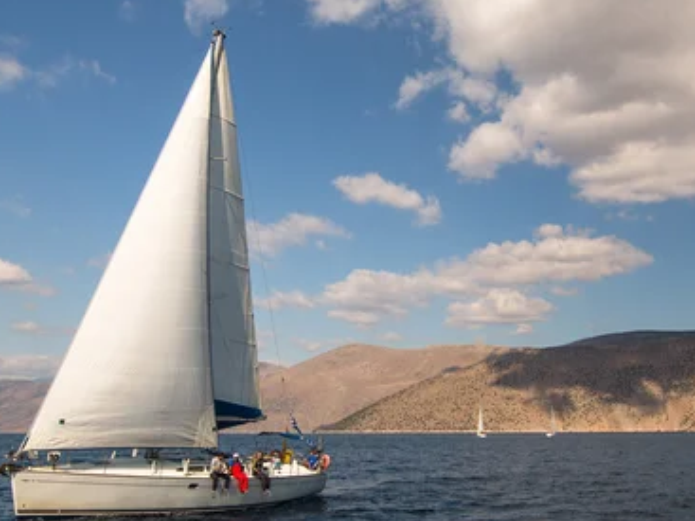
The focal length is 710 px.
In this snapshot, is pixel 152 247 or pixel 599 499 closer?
pixel 152 247

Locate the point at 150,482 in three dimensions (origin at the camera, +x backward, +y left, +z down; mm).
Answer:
(-31552, 8462, 9582)

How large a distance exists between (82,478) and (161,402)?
435cm

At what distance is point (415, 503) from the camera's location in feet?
137

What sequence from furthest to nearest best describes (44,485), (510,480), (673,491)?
(510,480)
(673,491)
(44,485)

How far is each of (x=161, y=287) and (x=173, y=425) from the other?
6.31 meters

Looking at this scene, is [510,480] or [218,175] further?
[510,480]

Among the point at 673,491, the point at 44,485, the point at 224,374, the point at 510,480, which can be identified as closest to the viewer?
the point at 44,485

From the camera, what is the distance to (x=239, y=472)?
34.3 metres

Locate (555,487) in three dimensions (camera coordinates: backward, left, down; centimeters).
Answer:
(-4914, -1470, 1602)

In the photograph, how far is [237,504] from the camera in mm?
34636

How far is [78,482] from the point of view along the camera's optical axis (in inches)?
1212

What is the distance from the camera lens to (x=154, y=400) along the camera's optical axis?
32.6 meters

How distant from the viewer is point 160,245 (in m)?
33.6

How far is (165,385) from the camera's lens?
32902 millimetres

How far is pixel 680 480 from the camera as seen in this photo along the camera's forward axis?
52.5 m

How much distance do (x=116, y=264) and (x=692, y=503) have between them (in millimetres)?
33488

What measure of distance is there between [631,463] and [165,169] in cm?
6064

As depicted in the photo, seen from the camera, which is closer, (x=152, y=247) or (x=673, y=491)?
(x=152, y=247)

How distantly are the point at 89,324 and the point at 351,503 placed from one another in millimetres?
18805

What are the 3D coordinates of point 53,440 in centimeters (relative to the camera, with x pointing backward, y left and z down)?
(-3104, 1230, 758)

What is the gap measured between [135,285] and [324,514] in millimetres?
15128

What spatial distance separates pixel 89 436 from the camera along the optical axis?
3142 centimetres
